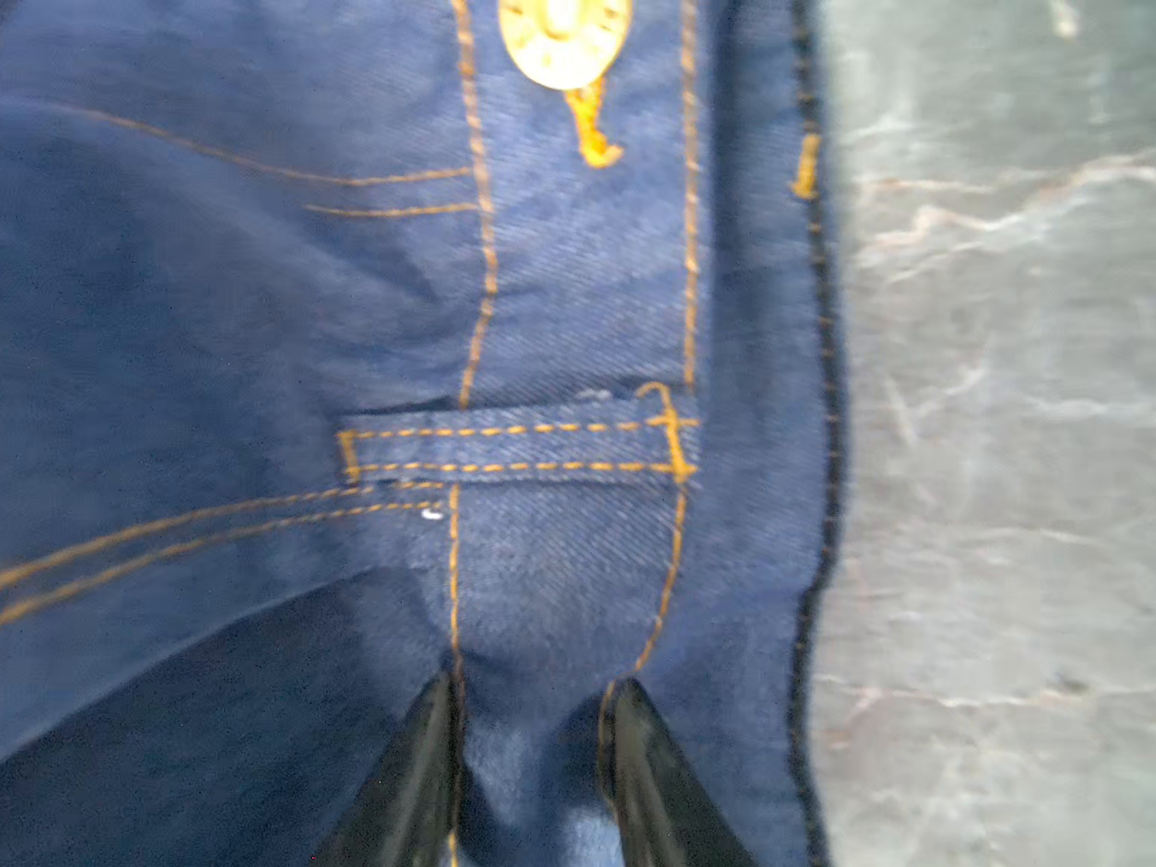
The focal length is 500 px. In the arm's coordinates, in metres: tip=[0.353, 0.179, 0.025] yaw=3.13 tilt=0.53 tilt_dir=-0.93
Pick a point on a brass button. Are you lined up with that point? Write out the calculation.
Brass button: at (561, 37)
Spot straight below the gripper: (520, 709)
Offset right in the picture ≈ 0.009 m
Offset up in the picture ≈ 0.113 m
Picture right, in the arm's axes = (cos(yaw), sin(yaw)) = (cos(3.13), sin(3.13)) = (-1.000, 0.012)
Picture up, in the arm's axes = (-sin(yaw), cos(yaw)) = (-0.012, -1.000)
Move = offset right × picture right + offset up × picture up = 0.009 × (-1.000, 0.012) + 0.113 × (-0.012, -1.000) = (-0.010, -0.113) m
Target = tip + move = (0.353, 0.179) + (-0.010, -0.113) = (0.343, 0.066) m
Distance to move = √((-0.010)² + (-0.113)²) = 0.113 m
Lined up (within 0.02 m)? 0.113 ≥ 0.02, so no
